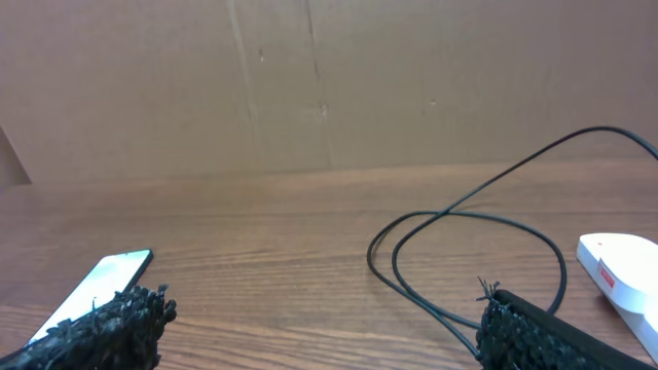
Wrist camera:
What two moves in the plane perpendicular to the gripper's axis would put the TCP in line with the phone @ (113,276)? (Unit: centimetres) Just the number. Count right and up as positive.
[-27, -21]
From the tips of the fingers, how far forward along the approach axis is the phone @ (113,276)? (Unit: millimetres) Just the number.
258
